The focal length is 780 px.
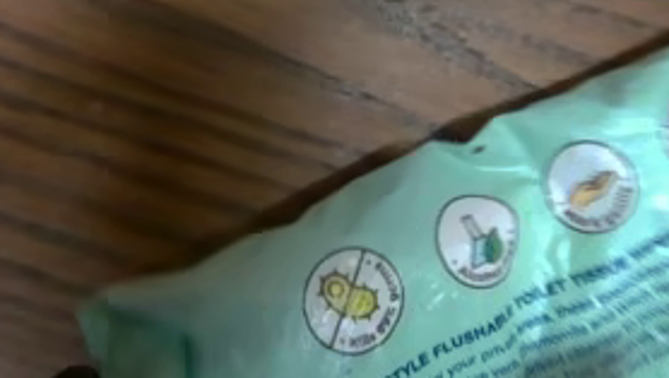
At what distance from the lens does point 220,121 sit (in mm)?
118

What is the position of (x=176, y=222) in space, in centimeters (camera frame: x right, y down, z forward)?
(-2.3, 0.5, 11.9)

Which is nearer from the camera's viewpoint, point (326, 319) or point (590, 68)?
point (326, 319)

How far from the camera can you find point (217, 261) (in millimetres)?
110

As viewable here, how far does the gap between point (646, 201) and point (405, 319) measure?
3.8cm

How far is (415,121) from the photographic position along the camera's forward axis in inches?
4.79

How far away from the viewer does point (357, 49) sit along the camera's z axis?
120 millimetres

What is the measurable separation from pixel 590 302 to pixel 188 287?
55 mm

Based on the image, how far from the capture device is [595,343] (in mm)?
109

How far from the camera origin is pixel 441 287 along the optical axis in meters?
0.105

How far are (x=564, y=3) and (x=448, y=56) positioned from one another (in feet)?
0.071

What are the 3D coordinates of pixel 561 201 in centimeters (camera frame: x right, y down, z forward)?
(3.2, 0.2, 10.7)

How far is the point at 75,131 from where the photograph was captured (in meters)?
0.116

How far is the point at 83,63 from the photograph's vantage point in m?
0.115

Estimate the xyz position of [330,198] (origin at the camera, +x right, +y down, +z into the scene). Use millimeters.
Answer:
(0, 1, 110)

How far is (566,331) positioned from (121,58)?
2.93 inches

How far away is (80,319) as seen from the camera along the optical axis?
0.386 ft

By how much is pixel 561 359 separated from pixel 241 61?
63 mm

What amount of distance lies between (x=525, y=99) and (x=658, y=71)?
0.83 inches
